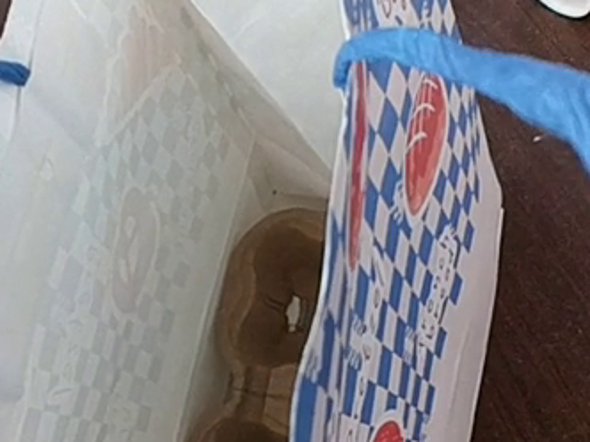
[request] Along the viewing direction, how far away is pixel (27, 89)?
(A) 14 cm
(B) 26 cm
[reply] A
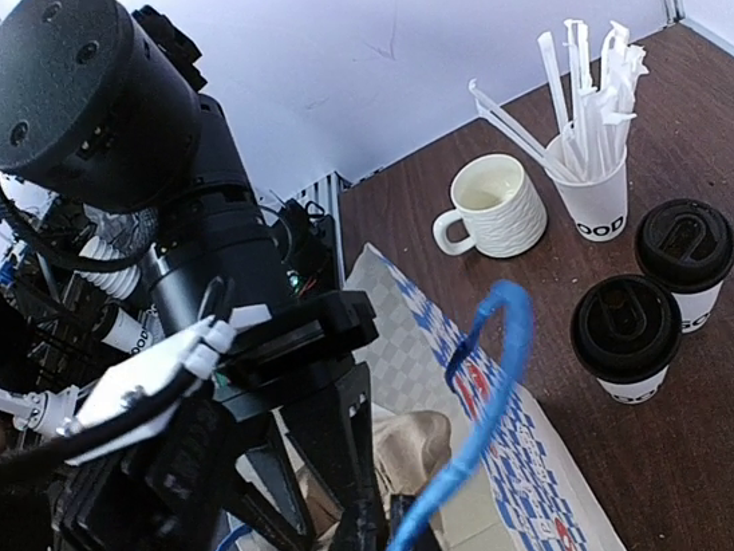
[request] Along the viewing direction, how far away is pixel (437, 177)?
(A) 45 cm
(B) 68 cm
[reply] B
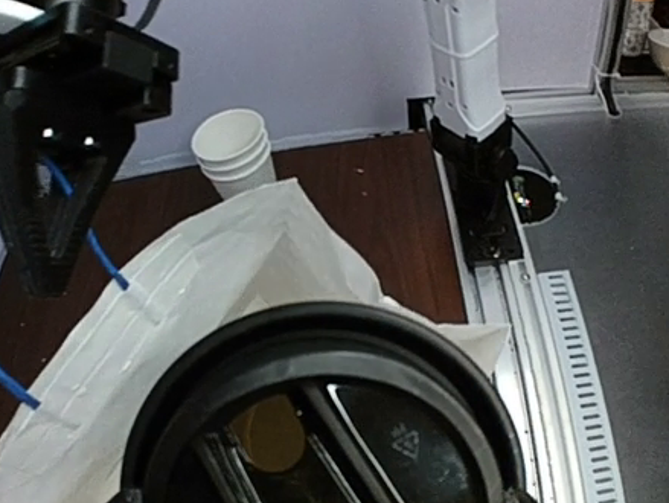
[request] Along the viewing direction, how far away is pixel (177, 177)?
(A) 76 cm
(B) 39 cm
[reply] A
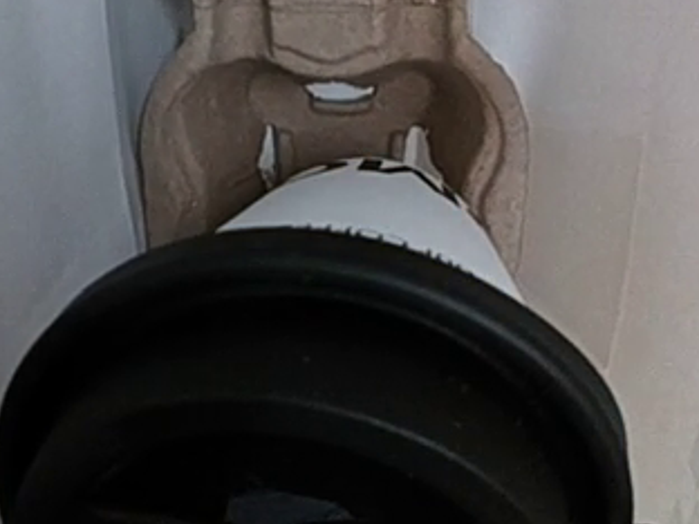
[request] Along the viewing direction, how far away is pixel (193, 341)?
(A) 4 cm
(B) 12 cm
(C) 5 cm
(D) 8 cm
[reply] D
